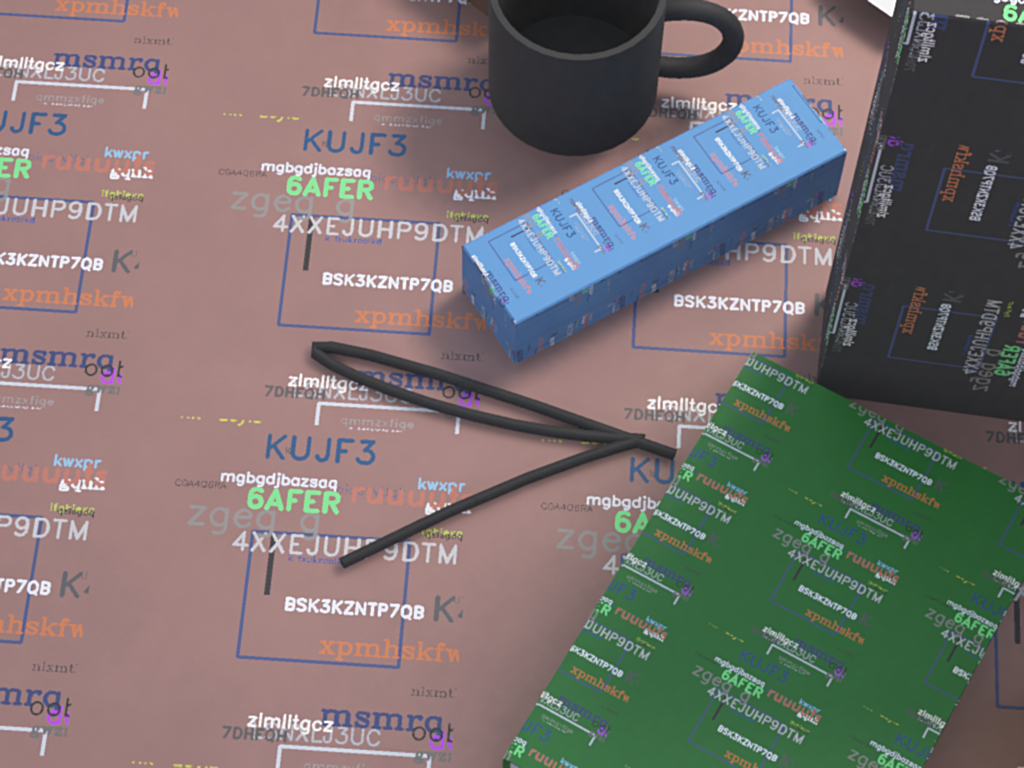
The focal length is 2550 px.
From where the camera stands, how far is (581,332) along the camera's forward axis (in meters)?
1.134

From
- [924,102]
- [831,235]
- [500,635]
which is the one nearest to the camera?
[924,102]

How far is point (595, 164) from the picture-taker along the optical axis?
3.854 ft

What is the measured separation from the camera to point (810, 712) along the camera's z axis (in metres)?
1.020

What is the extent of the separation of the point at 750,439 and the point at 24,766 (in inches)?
12.96

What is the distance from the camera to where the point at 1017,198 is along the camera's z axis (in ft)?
3.148

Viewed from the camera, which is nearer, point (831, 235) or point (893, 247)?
point (893, 247)

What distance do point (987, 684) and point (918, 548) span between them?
64mm

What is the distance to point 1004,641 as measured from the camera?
42.06 inches

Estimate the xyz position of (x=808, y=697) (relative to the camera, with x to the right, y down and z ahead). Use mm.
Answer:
(119, 126, 1023)

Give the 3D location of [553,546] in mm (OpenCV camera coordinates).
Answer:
(18, 69, 1086)

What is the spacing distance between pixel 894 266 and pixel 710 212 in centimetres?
12.5

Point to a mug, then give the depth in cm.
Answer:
[595,84], 112.6 cm

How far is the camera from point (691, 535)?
3.463 feet

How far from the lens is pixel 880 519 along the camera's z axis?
1.060 m

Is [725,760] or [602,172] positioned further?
[602,172]

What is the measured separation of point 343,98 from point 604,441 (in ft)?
0.705

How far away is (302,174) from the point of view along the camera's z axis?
1.171 meters
